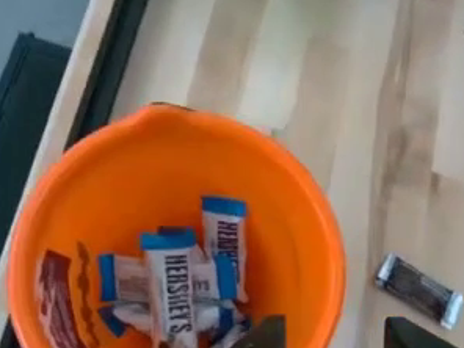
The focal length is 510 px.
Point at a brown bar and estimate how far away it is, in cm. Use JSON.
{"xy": [419, 289], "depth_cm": 42.1}
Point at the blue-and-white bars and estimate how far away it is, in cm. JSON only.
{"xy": [177, 284], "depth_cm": 32.6}
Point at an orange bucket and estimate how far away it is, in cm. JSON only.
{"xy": [311, 245], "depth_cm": 29.8}
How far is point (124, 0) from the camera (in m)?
0.410
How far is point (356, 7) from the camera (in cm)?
47.2
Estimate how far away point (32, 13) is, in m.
1.262
